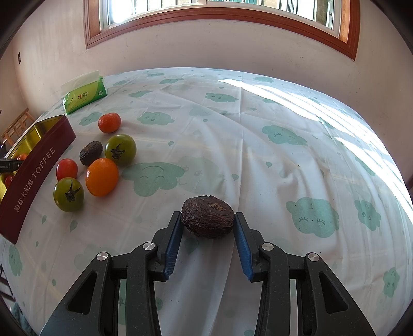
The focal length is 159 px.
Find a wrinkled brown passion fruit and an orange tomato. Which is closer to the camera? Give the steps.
Wrinkled brown passion fruit: at (207, 219), depth: about 10.3 cm
Orange tomato: at (102, 176), depth: about 12.5 cm
Compare the depths: 10.3 < 12.5
Closer: wrinkled brown passion fruit
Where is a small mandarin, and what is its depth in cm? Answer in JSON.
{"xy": [109, 122], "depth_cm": 19.4}
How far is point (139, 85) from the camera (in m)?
0.36
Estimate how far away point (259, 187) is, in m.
0.15
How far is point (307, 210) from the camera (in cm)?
13.1
